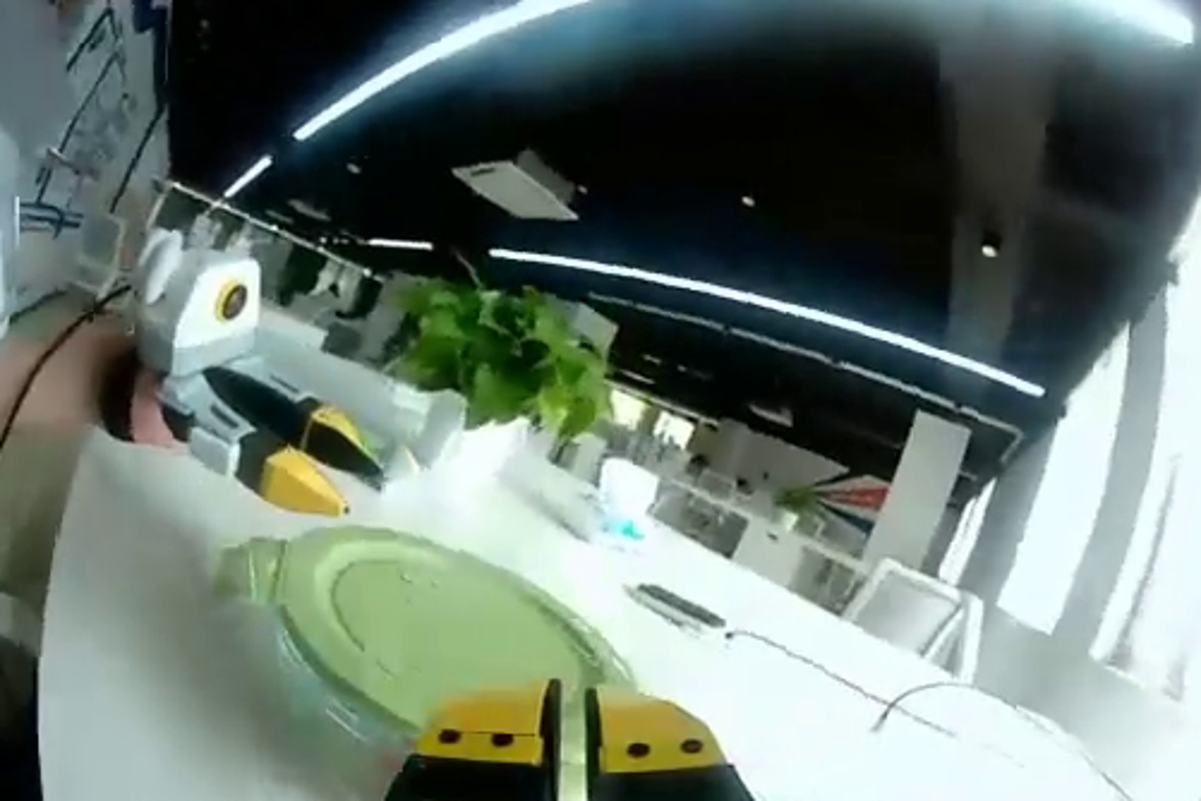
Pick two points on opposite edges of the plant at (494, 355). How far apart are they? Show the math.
Physical size ≈ 29.3 cm
Edges: (409, 345), (606, 370)
Size in the image = sqrt((606 - 409)^2 + (370 - 345)^2) = 199 px
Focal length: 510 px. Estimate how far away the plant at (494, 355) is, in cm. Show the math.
Distance = focal length * physical size / size in the image = 510 * 29.3 / 199 = 75.1 cm
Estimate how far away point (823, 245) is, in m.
3.06
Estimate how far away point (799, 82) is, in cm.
182.4
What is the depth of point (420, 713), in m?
0.14
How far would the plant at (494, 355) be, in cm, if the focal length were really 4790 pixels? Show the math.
Distance = focal length * physical size / size in the image = 4790 * 29.3 / 199 = 705.3 cm
